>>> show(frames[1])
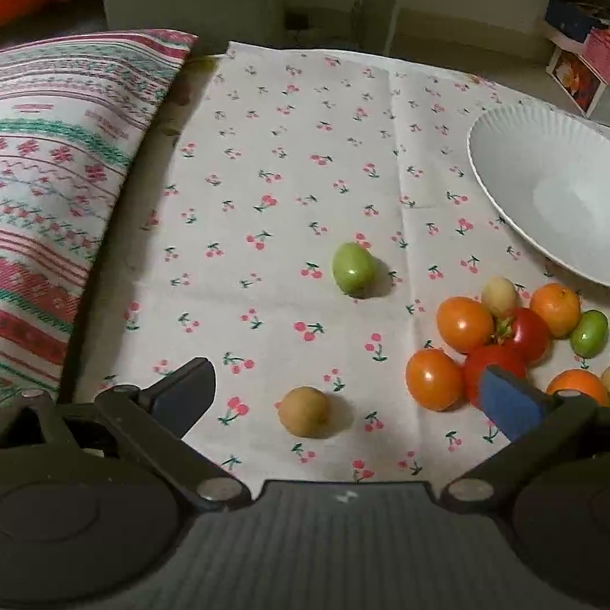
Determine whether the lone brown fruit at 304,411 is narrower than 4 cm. yes
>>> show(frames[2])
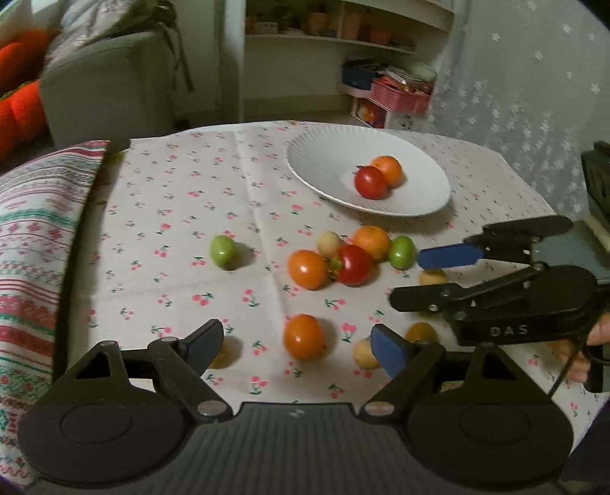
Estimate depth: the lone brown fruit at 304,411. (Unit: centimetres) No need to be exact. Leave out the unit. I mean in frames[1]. 21
